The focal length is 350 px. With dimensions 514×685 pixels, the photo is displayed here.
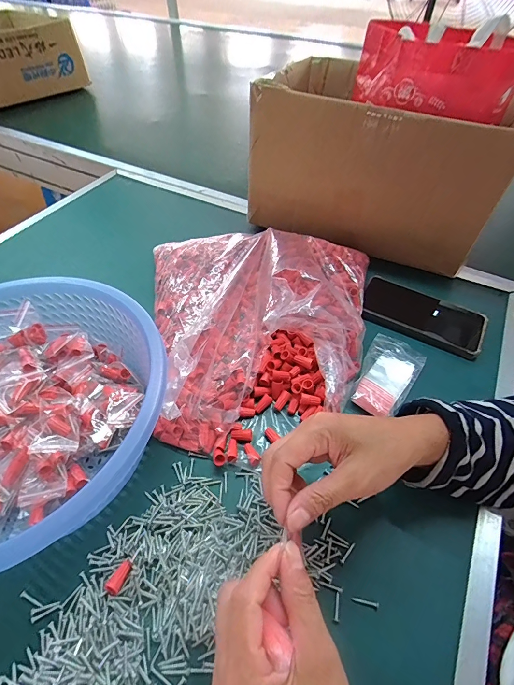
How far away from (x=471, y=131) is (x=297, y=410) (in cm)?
36.4

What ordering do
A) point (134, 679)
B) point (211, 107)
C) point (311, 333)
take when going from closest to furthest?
point (134, 679), point (311, 333), point (211, 107)

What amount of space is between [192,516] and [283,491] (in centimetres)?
11.8

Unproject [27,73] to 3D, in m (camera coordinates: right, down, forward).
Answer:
(-0.611, -0.715, 0.925)

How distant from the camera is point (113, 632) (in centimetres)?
26.7

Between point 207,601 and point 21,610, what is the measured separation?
0.150 m

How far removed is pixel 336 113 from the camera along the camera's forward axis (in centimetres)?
42.6

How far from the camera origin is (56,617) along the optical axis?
27.6 cm

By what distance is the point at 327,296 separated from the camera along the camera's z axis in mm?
453

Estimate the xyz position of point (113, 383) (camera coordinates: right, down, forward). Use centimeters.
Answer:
(-15.9, 4.5, 38.6)

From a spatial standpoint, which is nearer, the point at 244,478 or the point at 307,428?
the point at 307,428

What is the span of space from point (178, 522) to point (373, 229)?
460 millimetres

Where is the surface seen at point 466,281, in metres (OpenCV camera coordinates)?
(0.317, -0.093, 0.526)

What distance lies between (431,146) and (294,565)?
0.454 meters

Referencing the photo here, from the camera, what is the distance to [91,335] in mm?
406

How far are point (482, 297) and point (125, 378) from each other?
493 millimetres

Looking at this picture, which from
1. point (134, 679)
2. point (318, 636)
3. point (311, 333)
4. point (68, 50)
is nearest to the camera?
point (318, 636)

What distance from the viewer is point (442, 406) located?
0.291 meters

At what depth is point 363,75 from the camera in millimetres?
515

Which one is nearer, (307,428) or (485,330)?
(307,428)

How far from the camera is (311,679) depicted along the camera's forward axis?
7.51 inches

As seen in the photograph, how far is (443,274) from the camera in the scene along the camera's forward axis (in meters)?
0.532

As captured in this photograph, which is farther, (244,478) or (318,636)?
(244,478)
